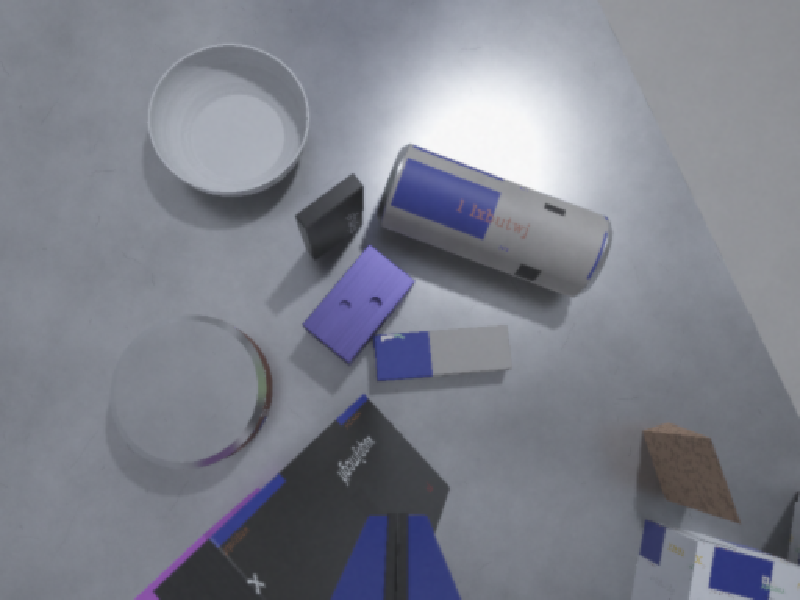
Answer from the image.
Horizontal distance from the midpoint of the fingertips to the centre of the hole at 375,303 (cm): 9
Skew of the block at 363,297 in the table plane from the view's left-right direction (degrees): 52
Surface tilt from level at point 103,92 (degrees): 0
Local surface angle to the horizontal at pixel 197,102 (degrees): 35
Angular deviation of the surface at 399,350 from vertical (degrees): 90
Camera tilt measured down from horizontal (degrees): 80
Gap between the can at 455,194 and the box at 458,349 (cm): 3
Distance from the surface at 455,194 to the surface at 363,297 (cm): 8
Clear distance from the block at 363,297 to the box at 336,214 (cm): 2
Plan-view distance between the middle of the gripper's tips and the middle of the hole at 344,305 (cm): 9
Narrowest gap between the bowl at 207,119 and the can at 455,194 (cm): 6
